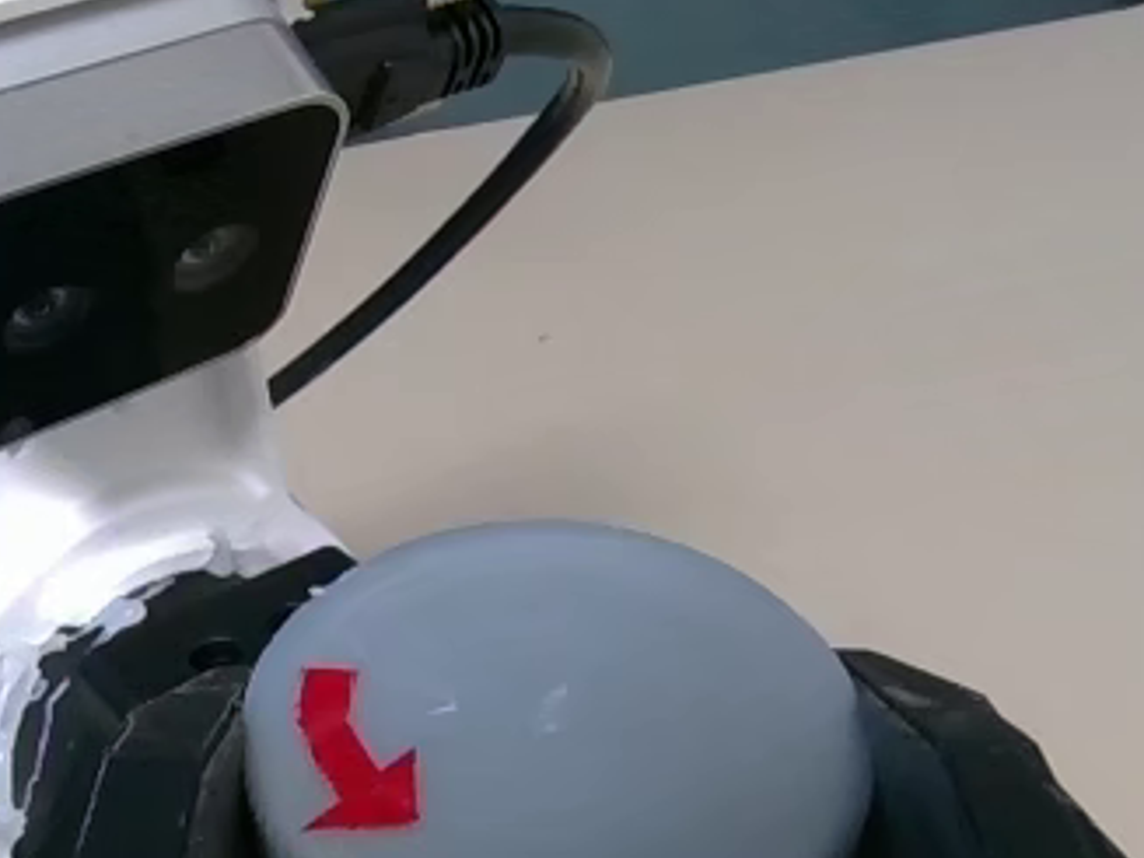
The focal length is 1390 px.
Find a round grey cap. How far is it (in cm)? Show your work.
Pixel: (561, 758)
Opposite edges: (250, 779), (869, 779)
Span in the image = 869 - 250 = 619 px
Actual span ≈ 5.0 cm
Depth = focal length × actual span / span in the image = 1390 × 5.0 / 619 = 11.2 cm
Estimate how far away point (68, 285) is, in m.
0.140
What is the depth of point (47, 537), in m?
0.167
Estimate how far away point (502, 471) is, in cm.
44.6
